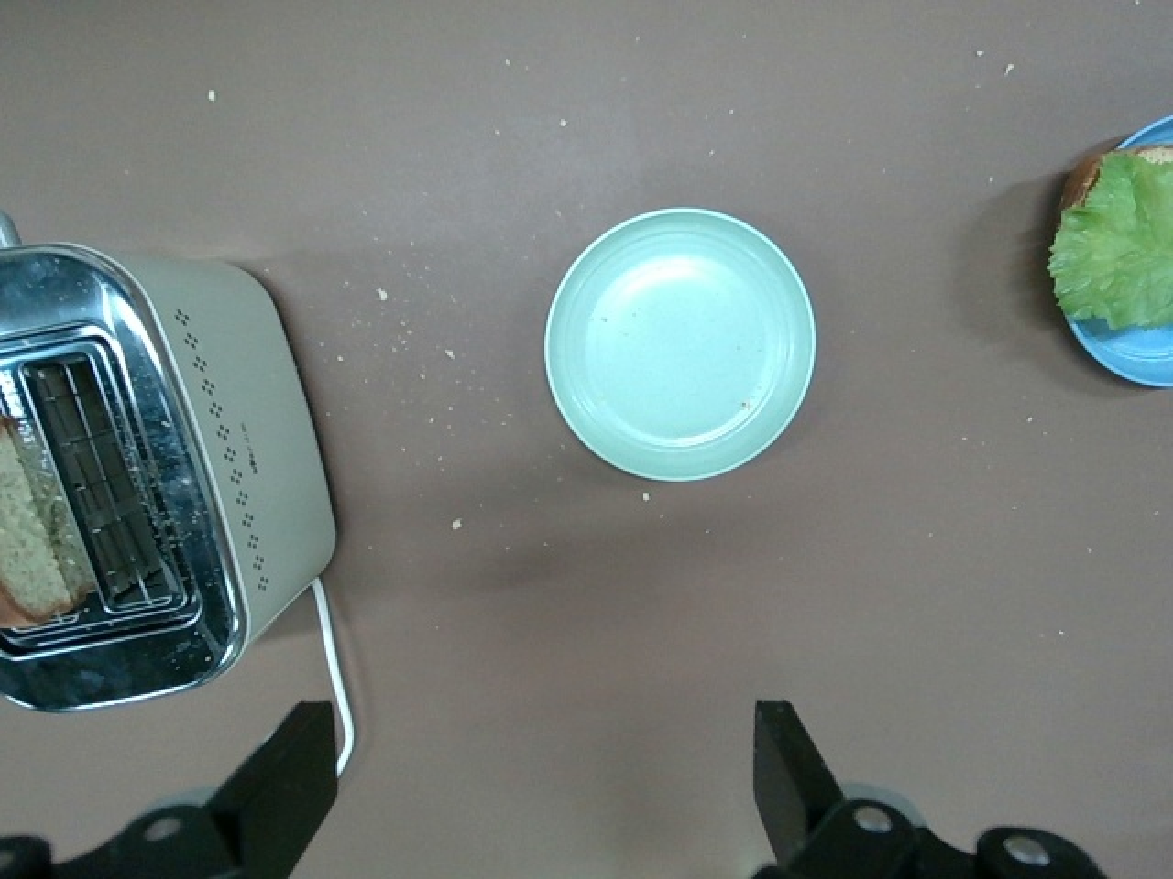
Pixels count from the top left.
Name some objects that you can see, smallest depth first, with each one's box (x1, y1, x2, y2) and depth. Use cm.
1. silver toaster: [0, 214, 335, 711]; 36.1 cm
2. bread slice: [0, 416, 95, 628]; 36.1 cm
3. green lettuce leaf: [1048, 154, 1173, 330]; 47.8 cm
4. bread slice: [1059, 145, 1173, 211]; 48.2 cm
5. blue plate: [544, 209, 816, 482]; 53.8 cm

